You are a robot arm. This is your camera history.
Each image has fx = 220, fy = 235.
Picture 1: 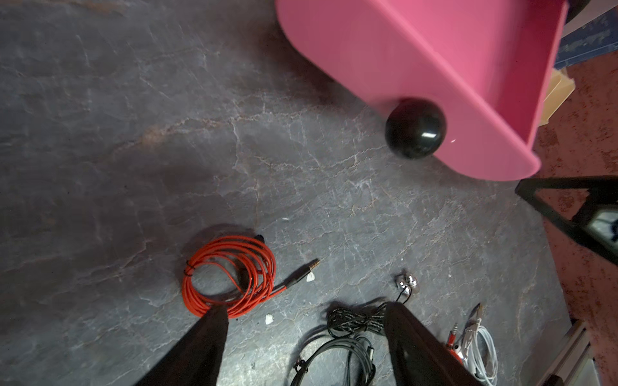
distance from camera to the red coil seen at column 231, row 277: 0.17 m
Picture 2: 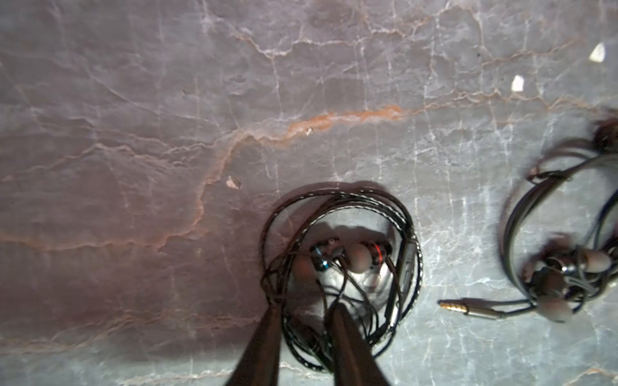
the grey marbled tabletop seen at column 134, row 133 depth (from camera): 0.09 m
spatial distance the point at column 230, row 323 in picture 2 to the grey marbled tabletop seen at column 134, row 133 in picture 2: 0.09 m
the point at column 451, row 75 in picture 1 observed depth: 0.09 m
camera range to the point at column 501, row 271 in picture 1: 0.37 m
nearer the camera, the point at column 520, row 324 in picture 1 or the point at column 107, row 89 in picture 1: the point at column 107, row 89 in picture 1
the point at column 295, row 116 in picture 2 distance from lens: 0.09 m
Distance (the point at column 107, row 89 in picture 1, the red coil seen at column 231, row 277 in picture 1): 0.16 m
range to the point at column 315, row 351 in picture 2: 0.10 m
